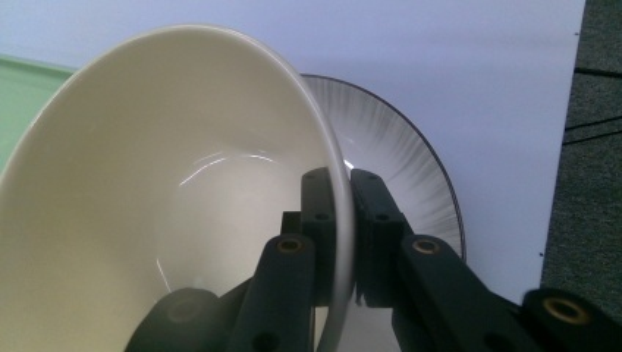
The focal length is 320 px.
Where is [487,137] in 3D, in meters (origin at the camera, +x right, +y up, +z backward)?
(0.093, 0.020, -0.167)

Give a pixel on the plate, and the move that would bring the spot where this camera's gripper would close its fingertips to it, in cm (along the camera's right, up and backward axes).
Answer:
[393, 135], offset (3.2, 2.6, -4.4)

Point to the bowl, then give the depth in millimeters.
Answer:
(147,182), 165 millimeters

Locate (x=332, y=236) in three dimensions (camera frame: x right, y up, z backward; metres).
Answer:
(0.005, -0.014, -0.074)

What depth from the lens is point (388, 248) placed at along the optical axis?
7.3cm

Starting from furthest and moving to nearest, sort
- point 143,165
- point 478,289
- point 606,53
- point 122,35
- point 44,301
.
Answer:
point 606,53
point 122,35
point 143,165
point 44,301
point 478,289

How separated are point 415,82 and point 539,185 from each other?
8.4cm

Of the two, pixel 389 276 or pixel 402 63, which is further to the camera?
pixel 402 63

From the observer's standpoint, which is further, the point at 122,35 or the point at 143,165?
the point at 122,35

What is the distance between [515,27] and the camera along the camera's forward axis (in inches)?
7.23

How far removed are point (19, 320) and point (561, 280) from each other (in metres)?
0.988

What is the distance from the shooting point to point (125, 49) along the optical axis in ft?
0.355

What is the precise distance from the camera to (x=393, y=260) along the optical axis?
74 mm

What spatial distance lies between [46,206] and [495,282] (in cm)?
20.2

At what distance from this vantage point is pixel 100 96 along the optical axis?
12.7 centimetres

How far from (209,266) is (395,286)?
10.4 cm

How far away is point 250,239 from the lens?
140mm

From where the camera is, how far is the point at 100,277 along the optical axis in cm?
14.7

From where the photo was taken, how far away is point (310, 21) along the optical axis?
0.736 feet
